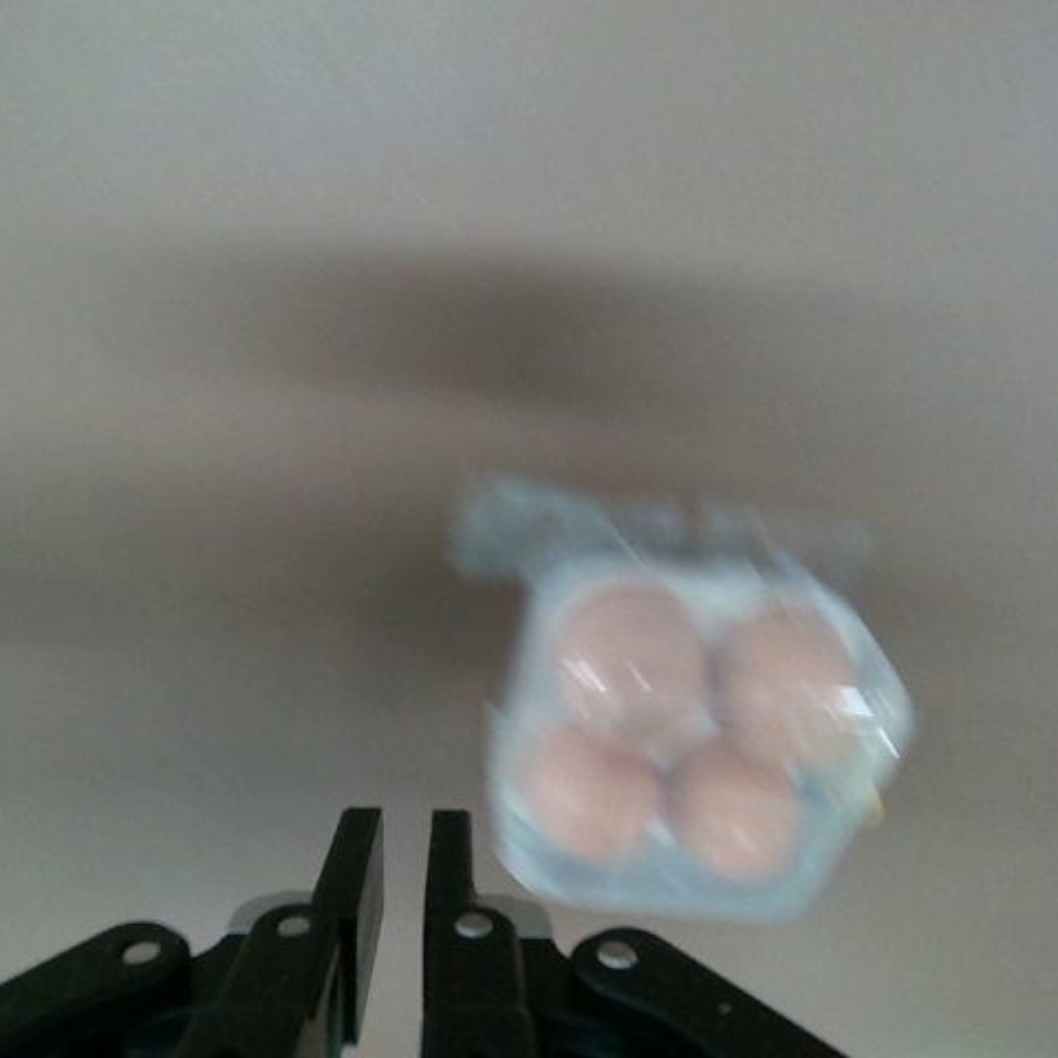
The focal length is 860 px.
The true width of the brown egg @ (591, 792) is 42 mm.
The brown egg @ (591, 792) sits 255 mm from the camera.
